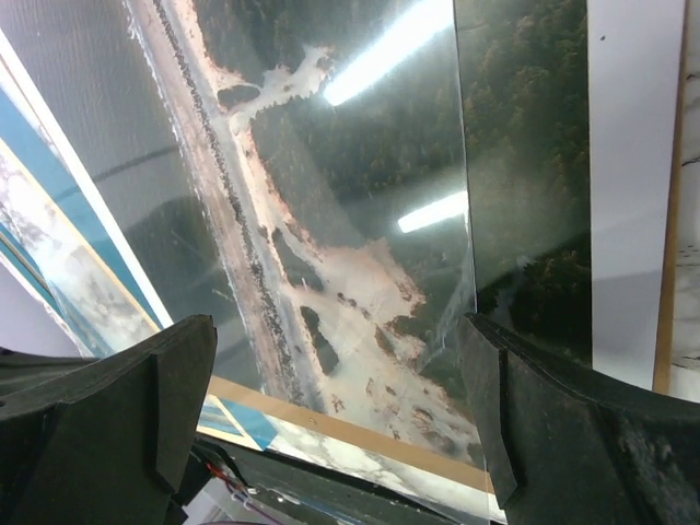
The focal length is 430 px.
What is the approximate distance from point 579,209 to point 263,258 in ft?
0.456

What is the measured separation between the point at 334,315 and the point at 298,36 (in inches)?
4.59

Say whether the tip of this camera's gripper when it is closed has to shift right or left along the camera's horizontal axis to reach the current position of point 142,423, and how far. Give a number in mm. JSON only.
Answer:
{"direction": "left", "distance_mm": 42}

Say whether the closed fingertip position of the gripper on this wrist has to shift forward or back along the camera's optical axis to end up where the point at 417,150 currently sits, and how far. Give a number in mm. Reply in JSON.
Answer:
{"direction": "back", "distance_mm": 22}

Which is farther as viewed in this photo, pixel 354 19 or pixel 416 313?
pixel 416 313

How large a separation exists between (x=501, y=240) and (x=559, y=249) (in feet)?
0.053

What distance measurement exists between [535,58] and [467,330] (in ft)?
0.263

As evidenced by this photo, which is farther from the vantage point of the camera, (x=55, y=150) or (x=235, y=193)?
(x=55, y=150)

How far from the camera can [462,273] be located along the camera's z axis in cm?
14.4

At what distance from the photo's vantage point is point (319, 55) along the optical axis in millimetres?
127

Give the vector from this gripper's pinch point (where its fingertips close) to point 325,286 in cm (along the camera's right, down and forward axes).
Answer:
(-0.6, -1.0, 4.1)

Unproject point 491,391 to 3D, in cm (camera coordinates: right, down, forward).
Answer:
(3.7, 3.4, 11.5)

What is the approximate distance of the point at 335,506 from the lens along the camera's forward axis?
16.37 inches

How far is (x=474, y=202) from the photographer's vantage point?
0.413 feet

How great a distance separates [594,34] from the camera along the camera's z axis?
3.50 inches

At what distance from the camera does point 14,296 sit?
737 millimetres

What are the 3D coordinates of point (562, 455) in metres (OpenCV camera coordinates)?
(0.038, 0.034, 0.076)

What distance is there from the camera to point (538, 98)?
0.333 feet

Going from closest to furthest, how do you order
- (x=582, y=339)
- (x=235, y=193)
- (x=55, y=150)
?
1. (x=582, y=339)
2. (x=235, y=193)
3. (x=55, y=150)

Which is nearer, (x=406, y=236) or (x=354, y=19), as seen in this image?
(x=354, y=19)

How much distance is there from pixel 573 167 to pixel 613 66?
0.079 feet

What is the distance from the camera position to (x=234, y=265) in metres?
0.222

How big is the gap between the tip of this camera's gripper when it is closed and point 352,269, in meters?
0.031

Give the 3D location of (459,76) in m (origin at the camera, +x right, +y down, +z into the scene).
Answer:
(0.027, -0.048, 0.108)

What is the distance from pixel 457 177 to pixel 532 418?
2.66 inches

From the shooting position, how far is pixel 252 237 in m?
0.200

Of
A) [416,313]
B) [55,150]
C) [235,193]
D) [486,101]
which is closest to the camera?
[486,101]
